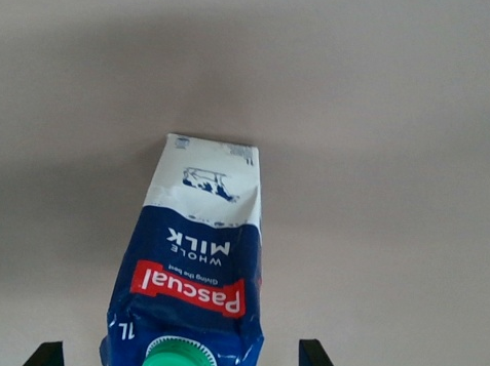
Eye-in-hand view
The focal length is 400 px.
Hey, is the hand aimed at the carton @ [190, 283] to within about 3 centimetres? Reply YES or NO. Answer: YES.
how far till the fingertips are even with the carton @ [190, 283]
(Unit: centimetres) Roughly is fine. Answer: 3
